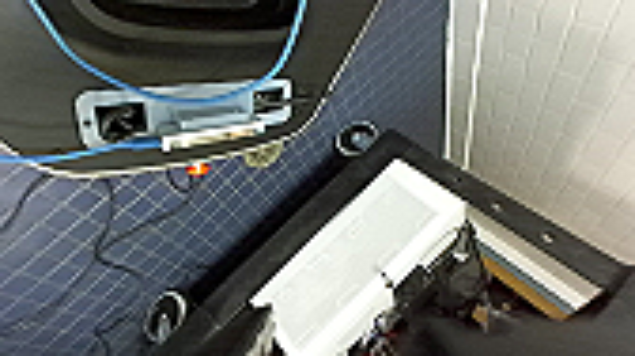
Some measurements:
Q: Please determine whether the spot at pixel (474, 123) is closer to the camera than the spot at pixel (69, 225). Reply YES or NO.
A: NO
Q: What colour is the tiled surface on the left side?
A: Dark blue with pale grid lines
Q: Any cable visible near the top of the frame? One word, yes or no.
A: Yes
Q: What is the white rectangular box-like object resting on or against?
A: It's on the black frame-like structure.
